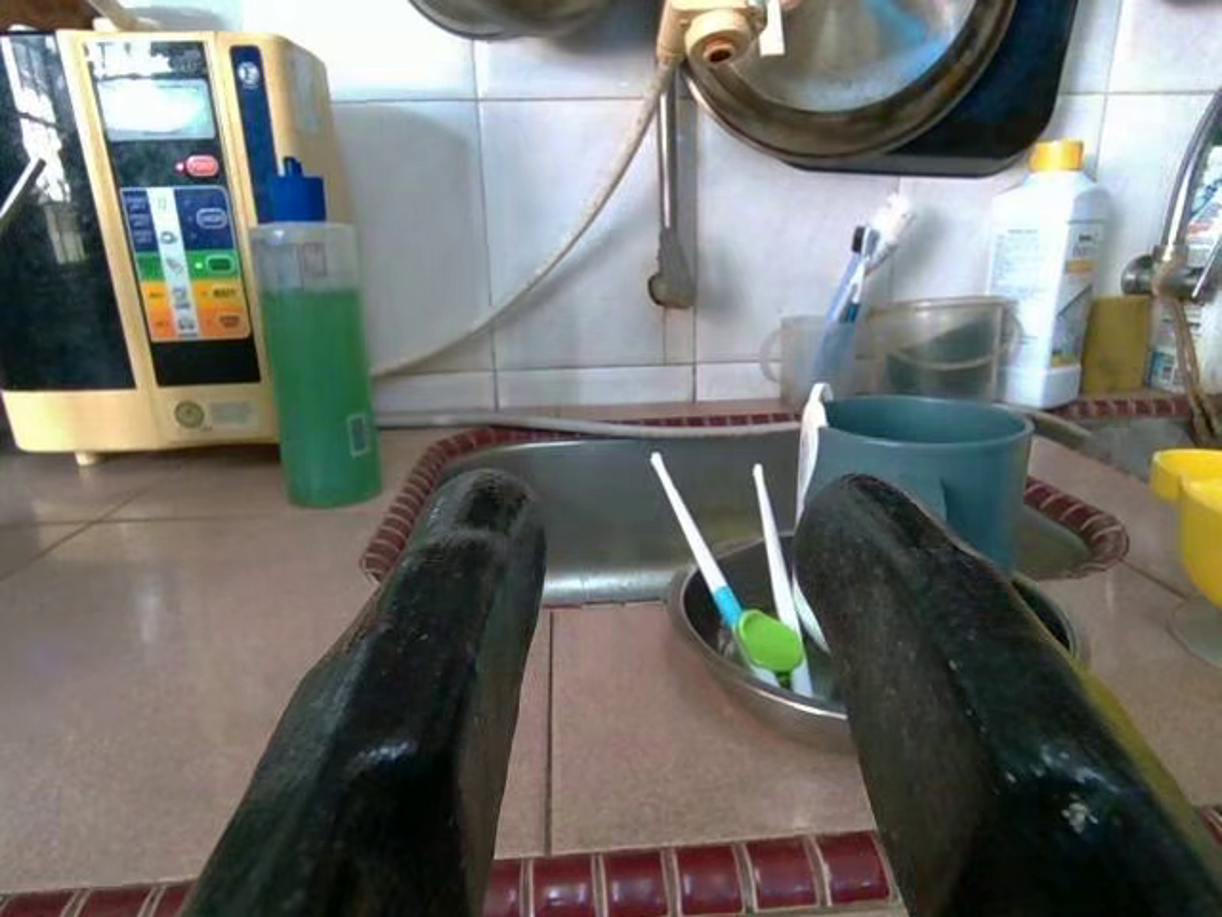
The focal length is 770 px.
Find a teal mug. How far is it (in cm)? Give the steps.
Position in the image: (957, 457)
Edges: (818, 451), (1022, 493)
Apparent span = √((1022 - 818)² + (493 - 451)²) = 208 px
Real span ≈ 7.0 cm
Depth = focal length × real span / apparent span = 770 × 7.0 / 208 = 25.9 cm
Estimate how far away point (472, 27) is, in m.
0.625
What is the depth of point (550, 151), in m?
0.674
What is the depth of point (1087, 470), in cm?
51.7
